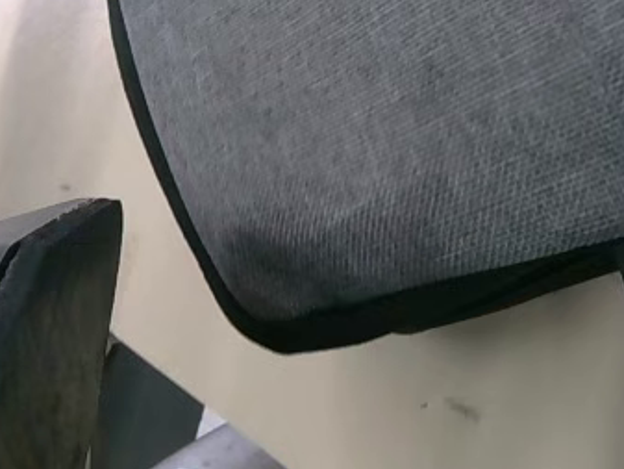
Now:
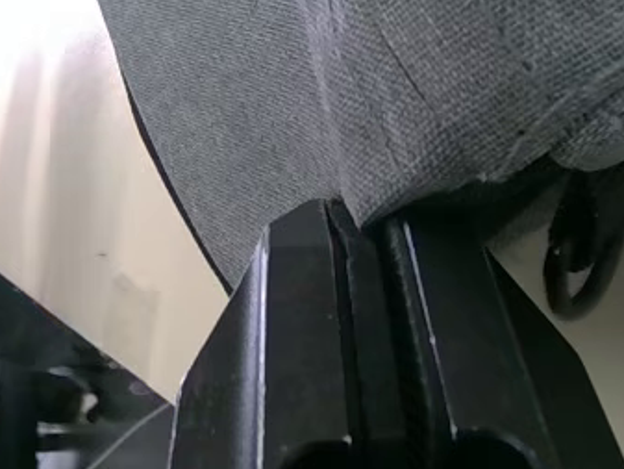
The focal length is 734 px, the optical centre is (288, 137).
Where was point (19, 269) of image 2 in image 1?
out of view
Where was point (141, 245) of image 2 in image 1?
[124, 187]
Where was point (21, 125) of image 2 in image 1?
out of view
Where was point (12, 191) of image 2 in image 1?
out of view
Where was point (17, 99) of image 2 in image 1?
out of view
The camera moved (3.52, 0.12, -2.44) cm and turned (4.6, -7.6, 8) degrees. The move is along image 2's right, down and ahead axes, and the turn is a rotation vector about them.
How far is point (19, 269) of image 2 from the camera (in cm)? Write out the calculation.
In image 1: out of view, so can't triangulate
Depth by eye ≈ 36.8 cm
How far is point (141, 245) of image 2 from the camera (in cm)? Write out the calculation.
In image 1: (124, 187)
Lens distortion: small
Without the rotation = (124, 187) rotated by (-4.6, 7.6, -8) degrees = (235, 260)
Disparity in x = 235 − 141 = 94 px
Pixels from centre = 235 − 288 = -53 px
Depth = (focal length × move right − pixels from centre × move ahead) / disparity = (734 × 3.52 − (-53) × (-2.44)) / 94 = (2583.68 − 129.32) / 94 = 2454.36 / 94 = 26.1 cm
